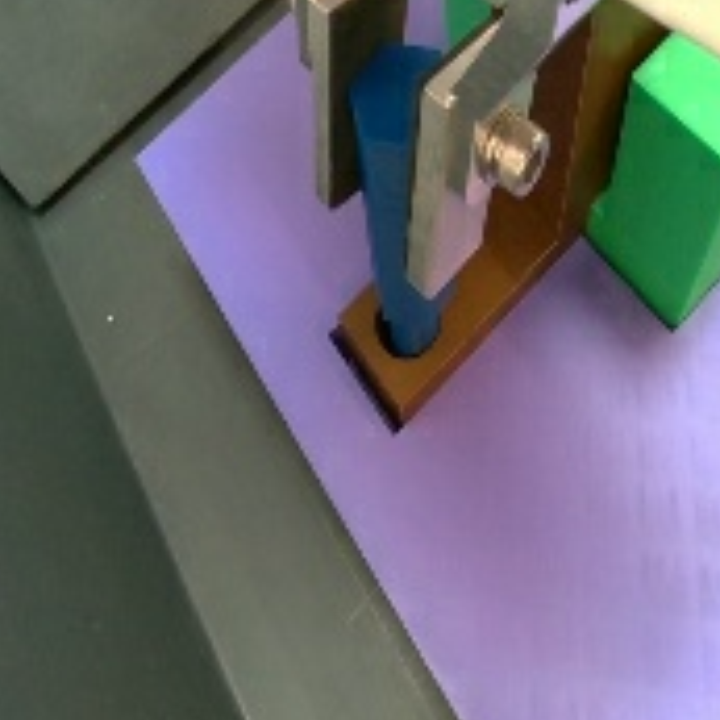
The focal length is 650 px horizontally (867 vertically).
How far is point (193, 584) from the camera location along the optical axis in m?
0.245

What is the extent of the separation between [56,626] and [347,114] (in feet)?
0.446

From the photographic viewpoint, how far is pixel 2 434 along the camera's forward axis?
215 millimetres

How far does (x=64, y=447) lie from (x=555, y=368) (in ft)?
0.570

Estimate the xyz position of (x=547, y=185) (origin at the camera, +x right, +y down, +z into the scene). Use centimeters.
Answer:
(5.0, -3.5, 17.4)

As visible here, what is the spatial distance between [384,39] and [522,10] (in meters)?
0.053

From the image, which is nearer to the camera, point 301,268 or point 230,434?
point 301,268

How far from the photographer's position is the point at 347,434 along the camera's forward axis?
0.194 metres

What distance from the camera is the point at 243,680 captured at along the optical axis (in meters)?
0.230

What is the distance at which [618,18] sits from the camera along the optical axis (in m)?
0.138

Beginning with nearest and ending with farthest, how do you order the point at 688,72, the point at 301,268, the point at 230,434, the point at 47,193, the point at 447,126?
the point at 447,126 → the point at 688,72 → the point at 301,268 → the point at 230,434 → the point at 47,193

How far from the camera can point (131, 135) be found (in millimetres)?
326

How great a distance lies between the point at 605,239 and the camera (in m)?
0.190

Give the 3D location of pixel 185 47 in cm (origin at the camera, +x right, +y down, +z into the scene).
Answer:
(-8.8, -11.8, 32.4)

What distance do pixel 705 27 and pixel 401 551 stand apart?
135 mm

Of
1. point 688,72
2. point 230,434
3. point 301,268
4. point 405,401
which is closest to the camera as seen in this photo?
point 688,72

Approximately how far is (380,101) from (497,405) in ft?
0.253

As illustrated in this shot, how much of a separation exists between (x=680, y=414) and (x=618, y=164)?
0.054 meters

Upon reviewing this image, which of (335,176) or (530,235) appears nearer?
(335,176)

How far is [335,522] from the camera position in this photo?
241 mm

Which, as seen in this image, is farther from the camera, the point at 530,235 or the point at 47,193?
the point at 47,193

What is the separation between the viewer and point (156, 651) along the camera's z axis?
213 millimetres

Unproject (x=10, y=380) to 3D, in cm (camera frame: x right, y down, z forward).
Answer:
(-12.7, 0.6, 23.5)
